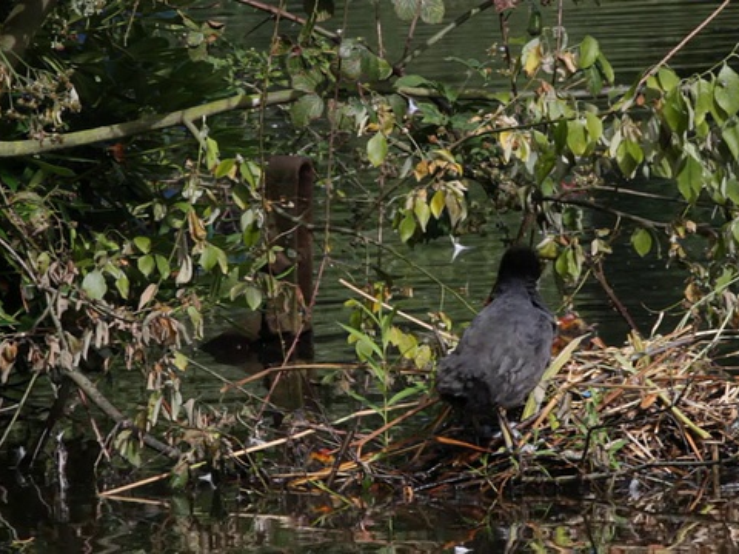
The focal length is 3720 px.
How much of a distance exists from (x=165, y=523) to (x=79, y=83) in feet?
11.1

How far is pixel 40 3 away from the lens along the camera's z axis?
53.0 feet

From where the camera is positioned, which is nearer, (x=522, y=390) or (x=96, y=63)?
(x=522, y=390)

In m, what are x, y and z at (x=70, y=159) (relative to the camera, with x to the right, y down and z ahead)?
(-1.39, -0.55, 17.34)

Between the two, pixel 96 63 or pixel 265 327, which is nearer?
pixel 96 63

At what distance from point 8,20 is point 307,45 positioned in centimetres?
142

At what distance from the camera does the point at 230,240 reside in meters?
18.4

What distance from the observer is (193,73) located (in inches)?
722

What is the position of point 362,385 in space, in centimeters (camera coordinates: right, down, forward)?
(-4, 56, 1917)

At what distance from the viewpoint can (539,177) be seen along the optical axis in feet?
47.2

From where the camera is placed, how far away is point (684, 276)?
23.9m

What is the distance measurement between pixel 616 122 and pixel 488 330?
1349mm

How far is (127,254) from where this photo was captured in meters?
15.5

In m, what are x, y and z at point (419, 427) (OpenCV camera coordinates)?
(0.23, 0.69, 17.11)

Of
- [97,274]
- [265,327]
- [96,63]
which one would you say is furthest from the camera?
[265,327]

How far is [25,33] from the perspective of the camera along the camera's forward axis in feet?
52.8

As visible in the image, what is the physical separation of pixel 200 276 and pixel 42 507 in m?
4.12

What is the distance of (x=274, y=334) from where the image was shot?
23285mm

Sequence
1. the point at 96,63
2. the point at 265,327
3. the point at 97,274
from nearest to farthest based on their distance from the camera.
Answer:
the point at 97,274 < the point at 96,63 < the point at 265,327

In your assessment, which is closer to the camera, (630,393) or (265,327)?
(630,393)

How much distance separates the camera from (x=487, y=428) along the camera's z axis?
15435mm

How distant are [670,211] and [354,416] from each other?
11627mm

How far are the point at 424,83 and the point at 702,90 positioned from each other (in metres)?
3.43
